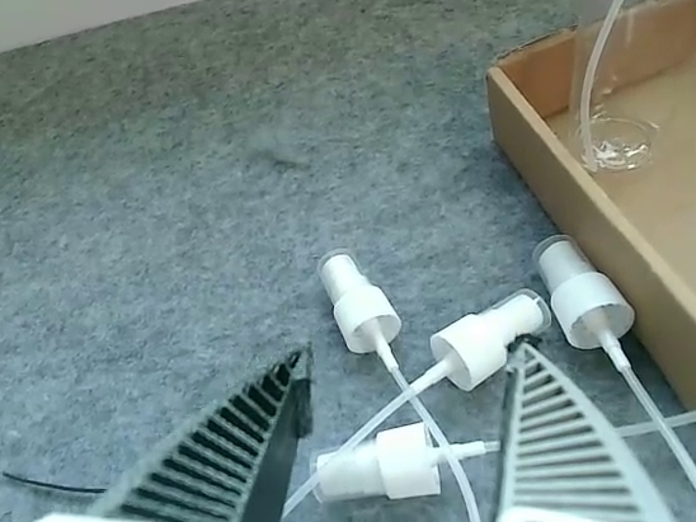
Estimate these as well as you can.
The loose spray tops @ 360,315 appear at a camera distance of 8.5 inches.
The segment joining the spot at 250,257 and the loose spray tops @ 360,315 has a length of 3.1 inches.
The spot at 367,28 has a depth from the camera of 14.0 inches.
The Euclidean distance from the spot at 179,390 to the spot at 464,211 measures 5.8 inches.
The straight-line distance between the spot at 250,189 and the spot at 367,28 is 5.4 inches.
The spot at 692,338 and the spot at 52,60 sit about 17.4 inches from each other.
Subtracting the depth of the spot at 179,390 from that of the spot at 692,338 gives -2.7 inches.
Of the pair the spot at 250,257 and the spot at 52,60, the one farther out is the spot at 52,60.
